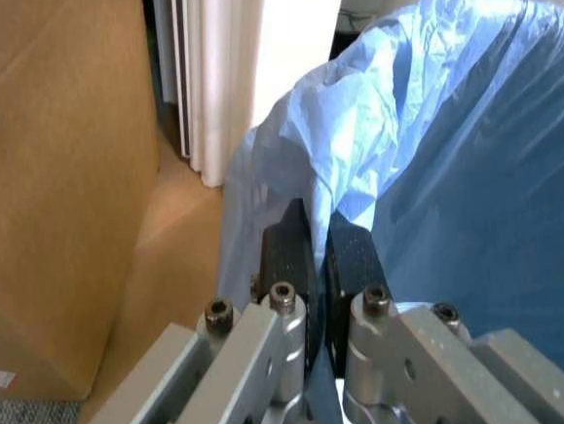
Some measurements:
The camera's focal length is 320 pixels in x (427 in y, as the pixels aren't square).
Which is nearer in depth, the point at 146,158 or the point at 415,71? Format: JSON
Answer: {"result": "point at 415,71"}
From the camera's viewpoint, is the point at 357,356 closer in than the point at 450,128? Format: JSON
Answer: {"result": true}
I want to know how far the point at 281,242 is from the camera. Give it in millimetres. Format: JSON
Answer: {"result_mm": 110}
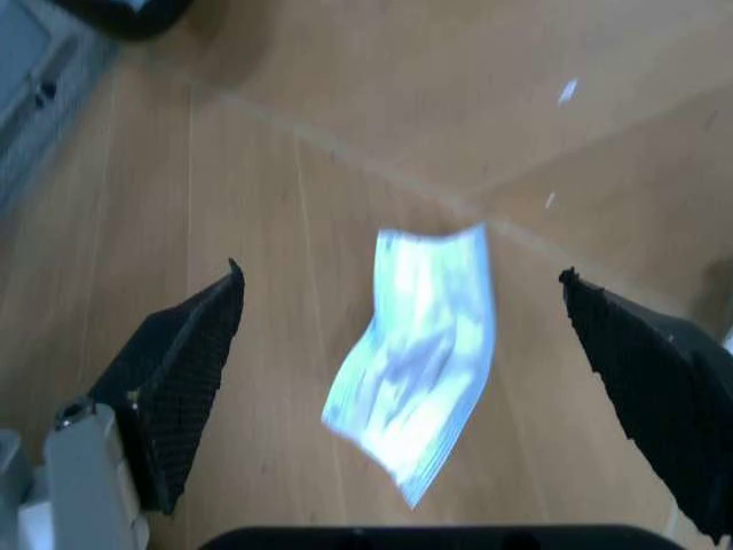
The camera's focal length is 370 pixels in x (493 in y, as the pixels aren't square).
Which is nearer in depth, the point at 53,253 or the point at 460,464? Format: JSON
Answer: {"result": "point at 460,464"}
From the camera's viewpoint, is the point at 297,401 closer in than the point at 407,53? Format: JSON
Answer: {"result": true}
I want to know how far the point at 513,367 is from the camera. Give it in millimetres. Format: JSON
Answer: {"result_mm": 281}
